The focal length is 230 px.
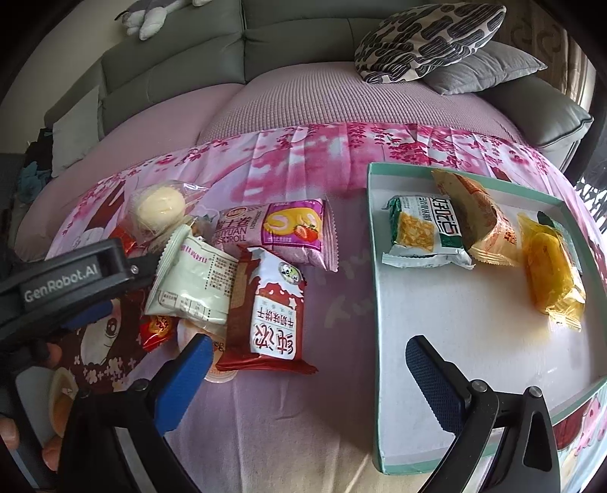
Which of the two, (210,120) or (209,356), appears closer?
(209,356)

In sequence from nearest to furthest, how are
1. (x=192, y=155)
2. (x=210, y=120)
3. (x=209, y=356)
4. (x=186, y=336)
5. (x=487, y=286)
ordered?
(x=209, y=356)
(x=186, y=336)
(x=487, y=286)
(x=192, y=155)
(x=210, y=120)

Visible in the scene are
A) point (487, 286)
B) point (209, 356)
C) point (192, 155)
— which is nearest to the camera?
point (209, 356)

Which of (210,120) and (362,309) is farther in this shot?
(210,120)

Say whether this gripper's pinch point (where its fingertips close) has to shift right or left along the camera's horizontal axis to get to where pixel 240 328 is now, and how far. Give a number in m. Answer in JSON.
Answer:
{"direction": "left", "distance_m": 0.037}

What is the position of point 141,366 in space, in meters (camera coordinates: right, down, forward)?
(-0.138, 0.082, 0.145)

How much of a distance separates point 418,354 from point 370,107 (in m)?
0.387

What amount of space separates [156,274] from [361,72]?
0.549m

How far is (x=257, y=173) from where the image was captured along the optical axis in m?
0.242

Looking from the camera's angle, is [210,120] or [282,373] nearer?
[282,373]

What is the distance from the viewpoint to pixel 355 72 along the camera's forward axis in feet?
1.304

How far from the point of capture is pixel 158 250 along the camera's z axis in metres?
0.176

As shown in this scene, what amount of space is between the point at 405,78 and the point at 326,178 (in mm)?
378

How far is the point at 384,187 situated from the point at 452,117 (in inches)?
11.16

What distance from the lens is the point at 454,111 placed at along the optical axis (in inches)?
11.97

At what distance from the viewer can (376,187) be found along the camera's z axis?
8.11 inches

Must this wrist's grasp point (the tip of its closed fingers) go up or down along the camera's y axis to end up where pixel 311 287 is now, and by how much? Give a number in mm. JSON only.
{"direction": "up", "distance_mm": 23}

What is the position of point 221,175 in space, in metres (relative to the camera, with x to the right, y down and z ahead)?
(-0.103, -0.110, 0.250)

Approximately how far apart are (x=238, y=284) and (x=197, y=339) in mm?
47

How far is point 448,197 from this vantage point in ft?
0.552

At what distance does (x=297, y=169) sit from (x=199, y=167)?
0.141 meters

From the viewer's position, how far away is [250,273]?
133 mm

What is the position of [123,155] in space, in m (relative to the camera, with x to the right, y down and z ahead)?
(-0.467, -0.283, 0.399)

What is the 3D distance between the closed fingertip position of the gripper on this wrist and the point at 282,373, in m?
0.037

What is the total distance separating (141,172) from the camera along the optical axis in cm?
29.5

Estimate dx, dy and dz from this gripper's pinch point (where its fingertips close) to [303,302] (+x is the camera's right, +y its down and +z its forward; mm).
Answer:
(-4, -14, 21)

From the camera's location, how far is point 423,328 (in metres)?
0.140
